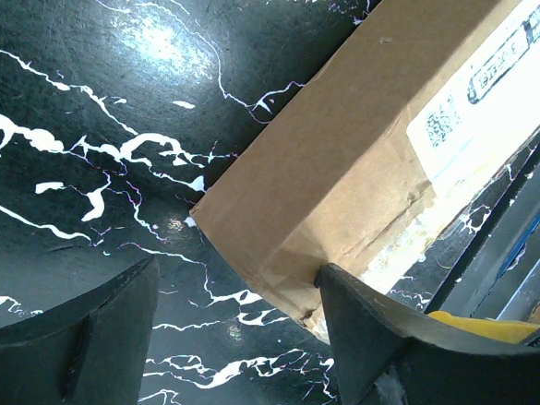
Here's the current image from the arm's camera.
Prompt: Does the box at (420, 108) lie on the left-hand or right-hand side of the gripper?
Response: right

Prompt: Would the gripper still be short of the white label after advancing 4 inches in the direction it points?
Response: nope

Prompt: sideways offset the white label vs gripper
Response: right 3.8 inches

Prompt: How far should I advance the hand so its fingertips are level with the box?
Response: 1.3 inches

